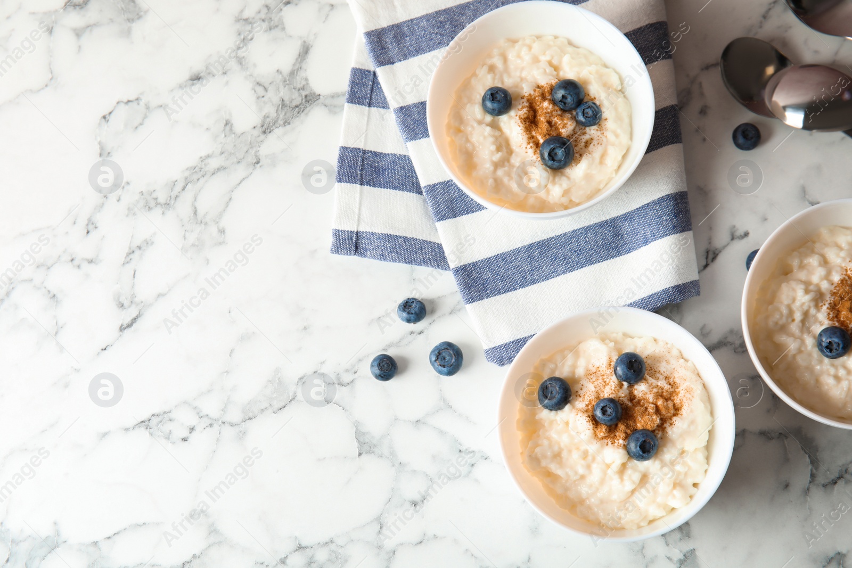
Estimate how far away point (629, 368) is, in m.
0.876
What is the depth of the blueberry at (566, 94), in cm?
89.1
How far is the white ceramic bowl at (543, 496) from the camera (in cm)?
88.2
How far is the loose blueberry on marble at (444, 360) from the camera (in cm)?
94.5
